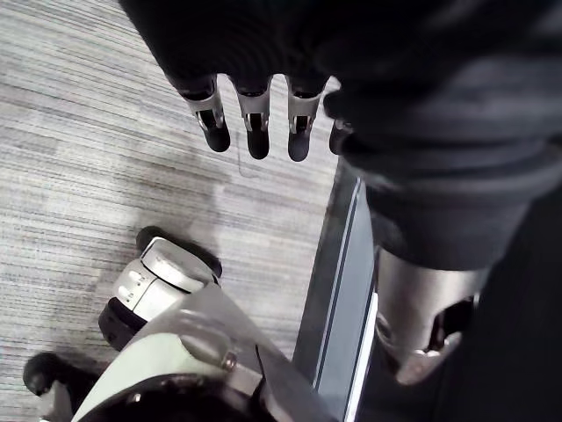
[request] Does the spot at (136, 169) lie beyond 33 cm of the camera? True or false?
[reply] true
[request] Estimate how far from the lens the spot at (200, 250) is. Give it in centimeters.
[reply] ~58.7 cm
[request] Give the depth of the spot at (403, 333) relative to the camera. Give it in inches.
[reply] ~3.7 in
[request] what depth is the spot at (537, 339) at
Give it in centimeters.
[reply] ~44.5 cm
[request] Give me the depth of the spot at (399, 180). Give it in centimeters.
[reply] ~6.5 cm
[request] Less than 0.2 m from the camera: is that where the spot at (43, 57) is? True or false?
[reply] false
